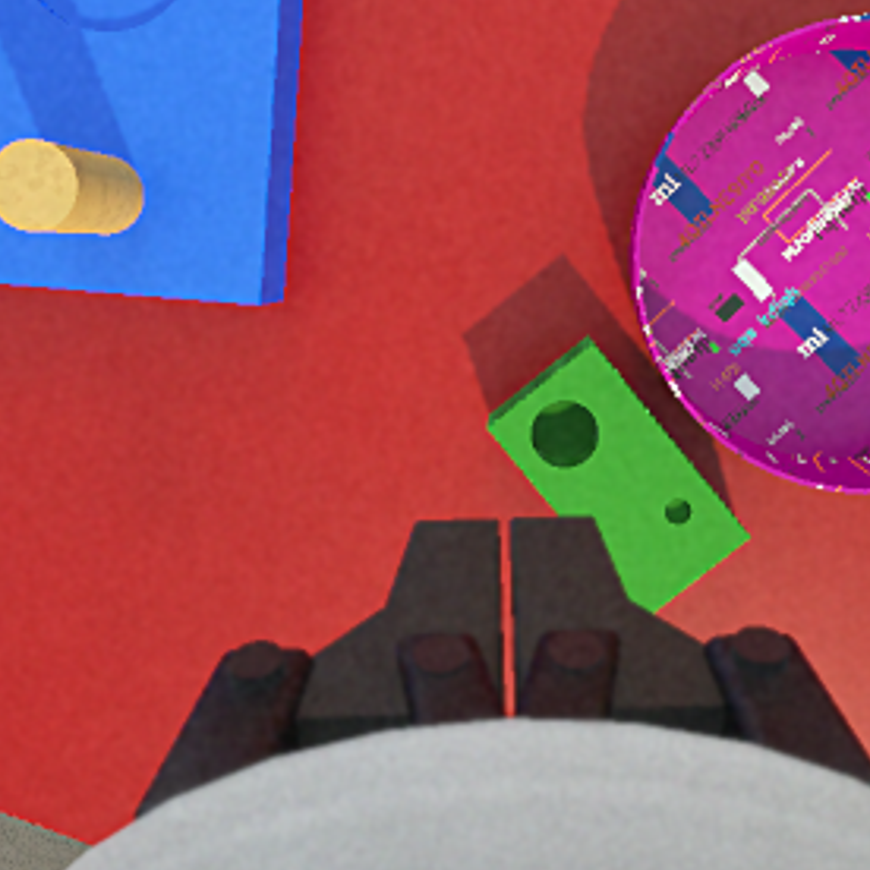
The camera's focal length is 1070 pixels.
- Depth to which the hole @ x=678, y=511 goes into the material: 4 mm
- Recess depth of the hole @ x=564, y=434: 13 mm
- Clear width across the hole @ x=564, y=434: 19 mm
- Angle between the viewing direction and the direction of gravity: 11 degrees
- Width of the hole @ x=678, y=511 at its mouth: 7 mm
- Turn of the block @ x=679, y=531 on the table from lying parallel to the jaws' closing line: 53 degrees
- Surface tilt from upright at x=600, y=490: 90 degrees
